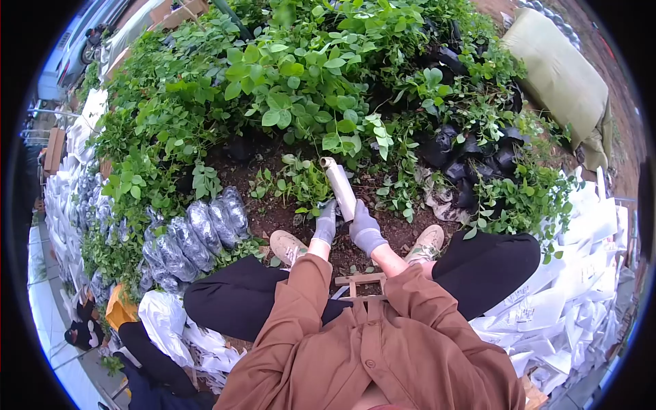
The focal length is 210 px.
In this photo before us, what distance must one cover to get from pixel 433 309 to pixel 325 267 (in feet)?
0.81

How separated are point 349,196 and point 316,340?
36.9 centimetres

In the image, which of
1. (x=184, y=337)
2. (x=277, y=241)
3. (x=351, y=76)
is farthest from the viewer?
(x=184, y=337)

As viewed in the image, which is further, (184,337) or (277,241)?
(184,337)

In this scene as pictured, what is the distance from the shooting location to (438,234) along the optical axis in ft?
2.17

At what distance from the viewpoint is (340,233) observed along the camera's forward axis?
27.95 inches

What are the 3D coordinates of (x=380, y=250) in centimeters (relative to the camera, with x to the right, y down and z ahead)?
(10.5, 8.7, 46.3)

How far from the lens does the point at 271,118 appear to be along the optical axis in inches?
15.45

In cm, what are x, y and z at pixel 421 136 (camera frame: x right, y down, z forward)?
(31.4, -26.6, 66.9)

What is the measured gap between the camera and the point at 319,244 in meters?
0.50

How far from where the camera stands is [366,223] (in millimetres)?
501

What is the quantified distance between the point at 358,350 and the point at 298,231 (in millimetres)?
522

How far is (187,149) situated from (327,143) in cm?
43.4

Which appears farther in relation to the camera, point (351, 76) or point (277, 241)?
point (277, 241)

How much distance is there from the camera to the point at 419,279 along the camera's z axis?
384 mm

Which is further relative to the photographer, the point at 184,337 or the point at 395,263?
the point at 184,337

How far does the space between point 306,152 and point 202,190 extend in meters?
0.39

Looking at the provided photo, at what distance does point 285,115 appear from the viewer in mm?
413

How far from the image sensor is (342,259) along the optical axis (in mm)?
725

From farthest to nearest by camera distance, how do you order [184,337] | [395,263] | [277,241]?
1. [184,337]
2. [277,241]
3. [395,263]

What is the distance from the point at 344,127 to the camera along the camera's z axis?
45.8cm

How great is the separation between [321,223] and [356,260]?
10.02 inches

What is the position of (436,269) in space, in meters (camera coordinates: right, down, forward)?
(0.302, 0.170, 0.549)
